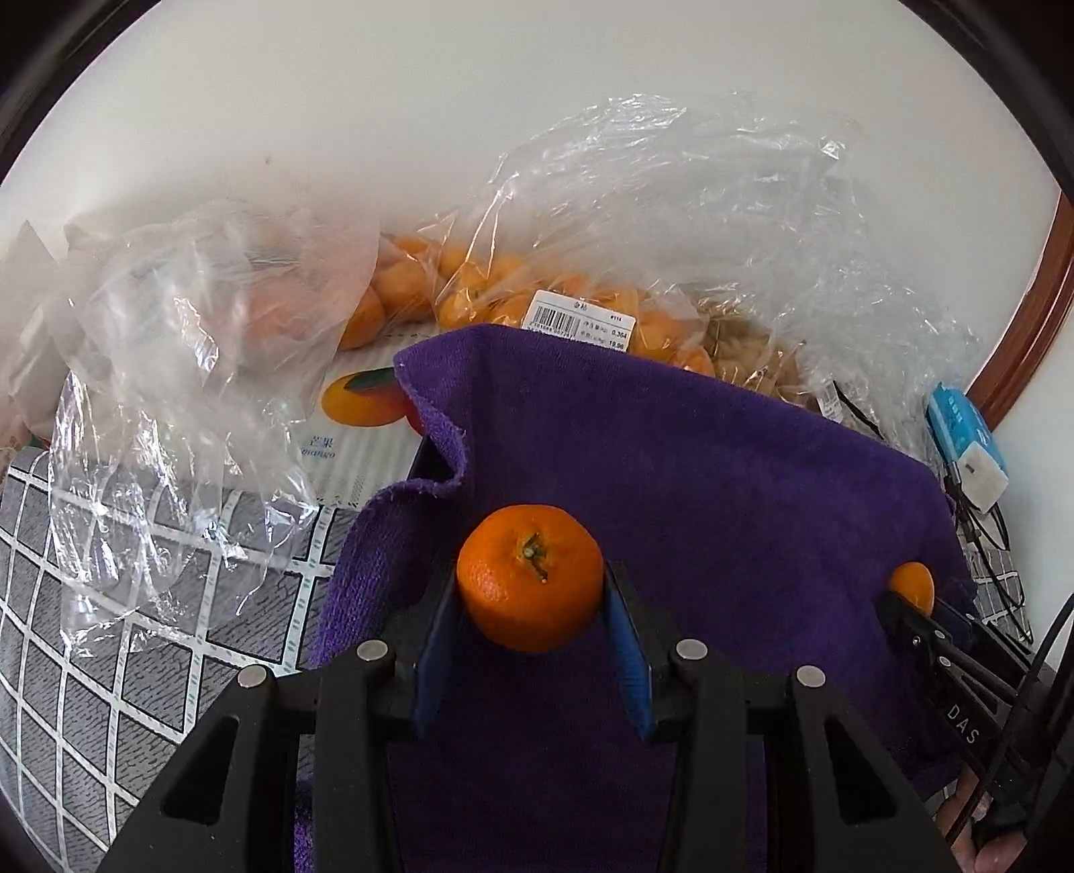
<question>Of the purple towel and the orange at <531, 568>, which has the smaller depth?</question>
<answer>orange</answer>
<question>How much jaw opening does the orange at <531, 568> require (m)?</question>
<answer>0.039</answer>
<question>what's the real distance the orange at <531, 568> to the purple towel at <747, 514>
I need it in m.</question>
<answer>0.130</answer>
